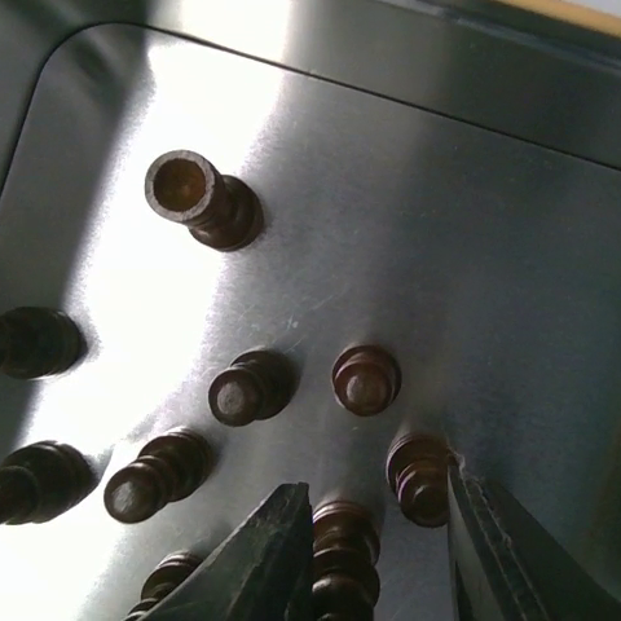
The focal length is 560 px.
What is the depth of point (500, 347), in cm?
12.9
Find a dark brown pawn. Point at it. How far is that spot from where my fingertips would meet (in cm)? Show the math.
Where the fingertips would meet: at (392, 513), depth ≈ 9.5 cm
Dark brown pawn: at (159, 479), depth ≈ 10.8 cm
Ahead = object depth − fingertip depth = 10.8 − 9.5 = 1.3 cm
Right of the fingertips ≈ -4.5 cm
Down from the fingertips ≈ -0.2 cm
Total distance = √(ahead² + right² + down²) = √(1.3² + (-4.5)² + (-0.2)²) = 4.7 cm
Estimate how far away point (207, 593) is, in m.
0.059
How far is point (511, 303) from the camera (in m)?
0.129
